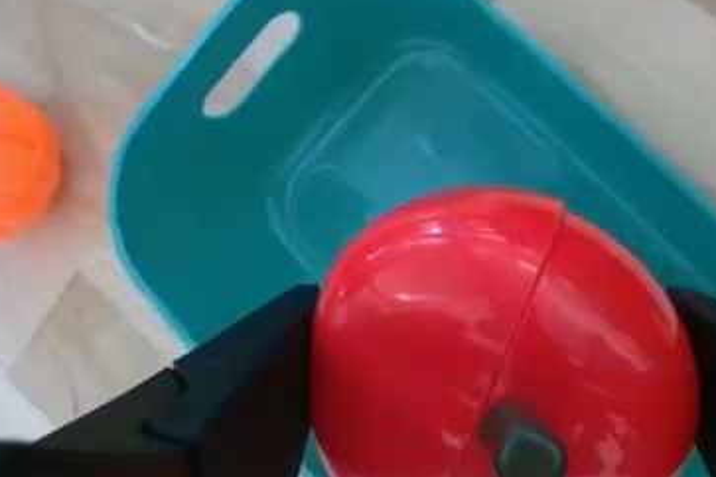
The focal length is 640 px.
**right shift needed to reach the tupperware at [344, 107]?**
no

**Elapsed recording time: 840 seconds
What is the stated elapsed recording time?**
840 seconds

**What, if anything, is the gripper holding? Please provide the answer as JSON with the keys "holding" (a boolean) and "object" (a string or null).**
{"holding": true, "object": "shiny red round toy with a dark stem"}

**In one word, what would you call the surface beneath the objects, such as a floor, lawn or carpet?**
Floor

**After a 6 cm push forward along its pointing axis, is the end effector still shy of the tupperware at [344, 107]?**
yes

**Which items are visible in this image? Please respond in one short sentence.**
A red toy fruit or vegetable, a teal plastic container, an orange object and black gripper fingers are visible.

